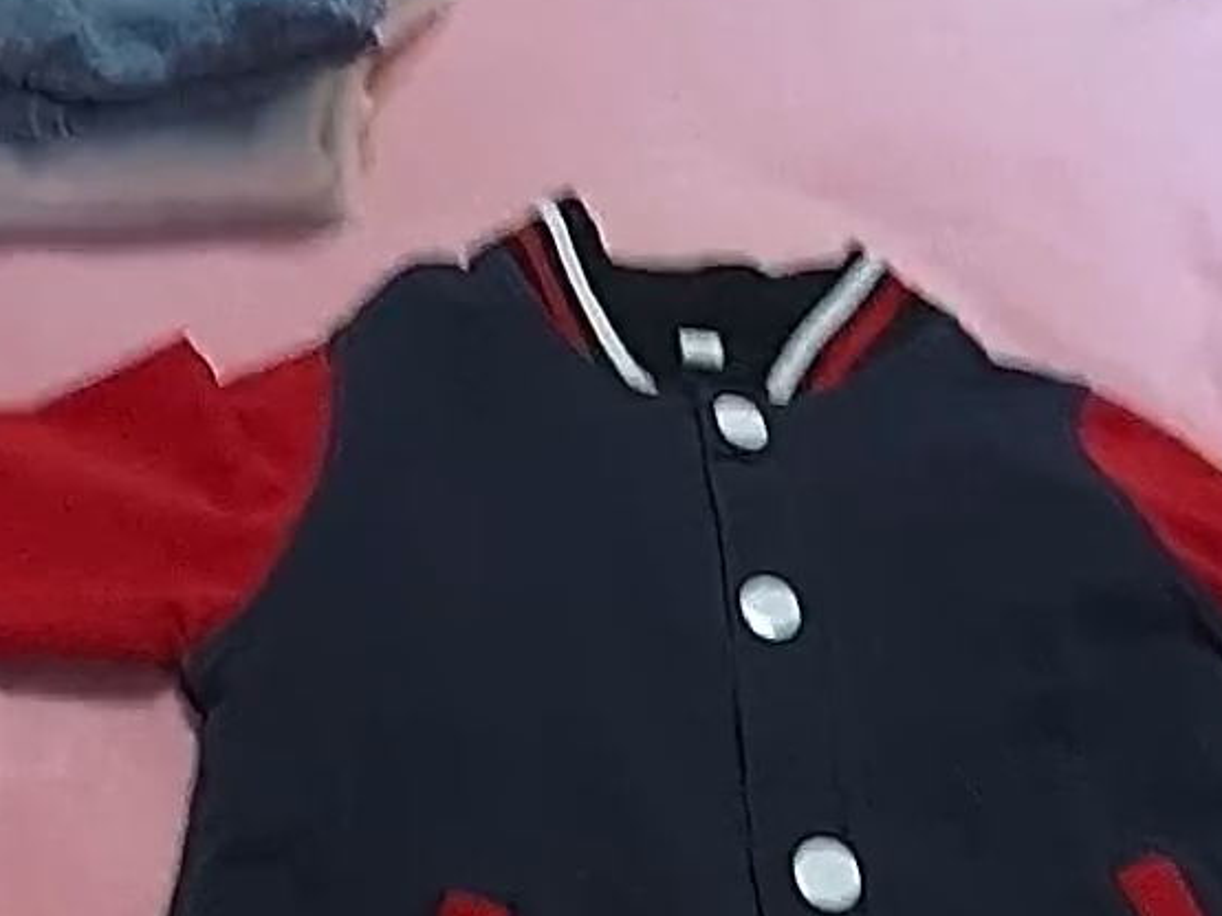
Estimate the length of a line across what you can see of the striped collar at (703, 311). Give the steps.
True size ≈ 12.3 cm
Edge pixels: (525, 279), (882, 345)
Size in pixels = √((882 - 525)² + (345 - 279)²) = 363 px
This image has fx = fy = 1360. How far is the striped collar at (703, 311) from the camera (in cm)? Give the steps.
Depth = focal length × true size / size in pixels = 1360 × 12.3 / 363 = 46.1 cm
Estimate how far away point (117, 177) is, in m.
0.470
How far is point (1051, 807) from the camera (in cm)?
32.8
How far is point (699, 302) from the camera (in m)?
0.456
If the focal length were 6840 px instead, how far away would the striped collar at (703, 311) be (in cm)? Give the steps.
Depth = focal length × true size / size in pixels = 6840 × 12.3 / 363 = 231.8 cm
